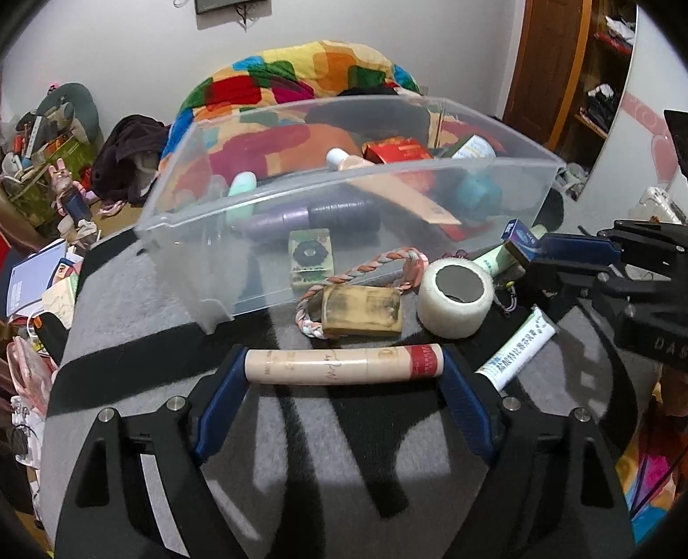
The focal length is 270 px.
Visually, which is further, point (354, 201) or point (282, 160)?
point (282, 160)

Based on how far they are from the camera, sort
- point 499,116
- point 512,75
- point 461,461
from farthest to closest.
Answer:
point 499,116
point 512,75
point 461,461

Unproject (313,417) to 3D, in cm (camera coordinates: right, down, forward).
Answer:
(-1.3, 6.1, 10.9)

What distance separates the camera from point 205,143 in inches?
7.62

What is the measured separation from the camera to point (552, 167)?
0.131m

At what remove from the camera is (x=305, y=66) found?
62.7 cm

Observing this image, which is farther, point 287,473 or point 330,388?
point 330,388

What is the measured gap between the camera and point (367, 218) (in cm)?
12.1

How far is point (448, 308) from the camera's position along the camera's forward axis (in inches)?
4.64

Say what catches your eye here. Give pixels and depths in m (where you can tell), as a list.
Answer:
- worn tan block [362,310]: 0.130 m
- braided rope [380,263]
- white ointment tube [517,345]: 0.112 m
- white tape roll [455,298]: 0.124 m
- cream tube [344,365]: 0.104 m

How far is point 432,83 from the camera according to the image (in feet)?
5.100

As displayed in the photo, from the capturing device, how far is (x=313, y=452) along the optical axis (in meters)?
0.098

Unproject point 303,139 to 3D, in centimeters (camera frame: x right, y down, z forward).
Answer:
(-3.8, -12.9, 22.6)

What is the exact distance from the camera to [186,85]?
3.493ft

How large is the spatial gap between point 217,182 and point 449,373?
23.3cm

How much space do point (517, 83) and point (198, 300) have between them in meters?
2.569

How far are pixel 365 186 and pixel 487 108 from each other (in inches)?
102.47
